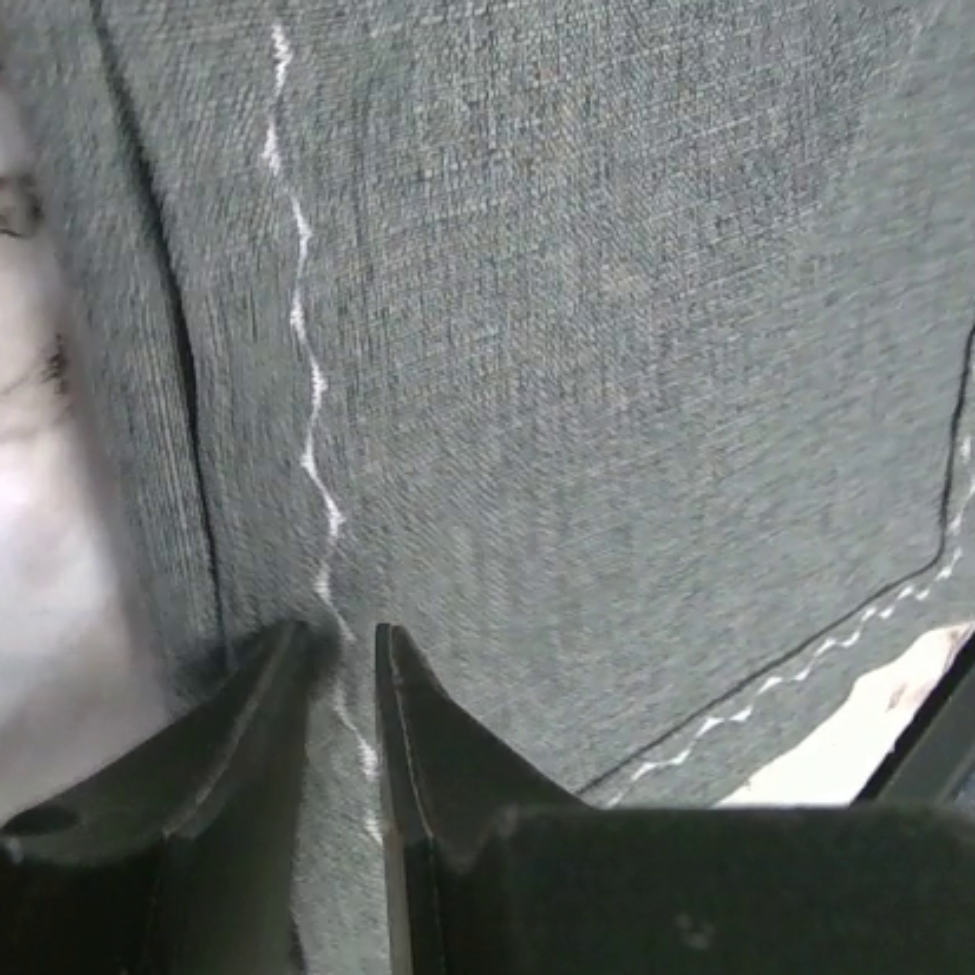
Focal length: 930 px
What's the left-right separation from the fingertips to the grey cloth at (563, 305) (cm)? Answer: Right: 4.0 centimetres.
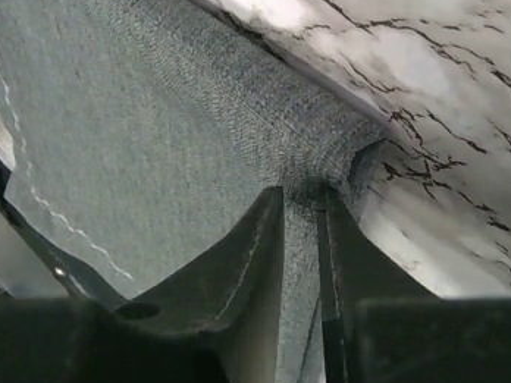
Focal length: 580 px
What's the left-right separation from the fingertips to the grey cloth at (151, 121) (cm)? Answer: Left: 6.0 centimetres.
